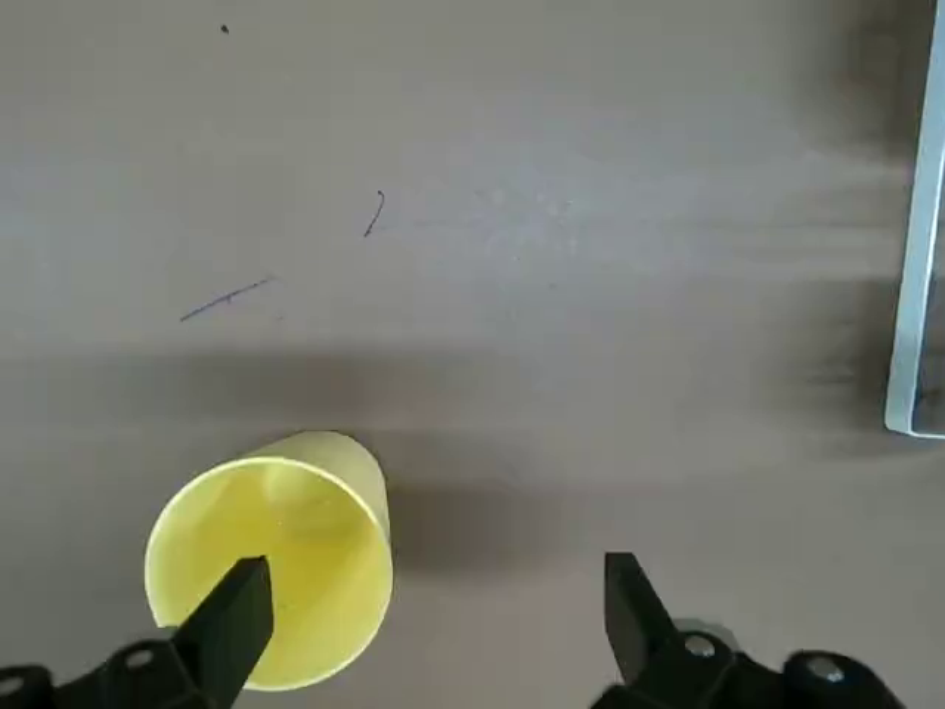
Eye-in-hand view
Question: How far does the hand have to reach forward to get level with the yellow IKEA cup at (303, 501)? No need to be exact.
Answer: ~0.10 m

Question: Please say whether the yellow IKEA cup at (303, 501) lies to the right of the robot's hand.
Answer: no

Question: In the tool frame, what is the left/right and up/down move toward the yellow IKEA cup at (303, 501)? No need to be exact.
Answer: 0.07 m left; 0.02 m down

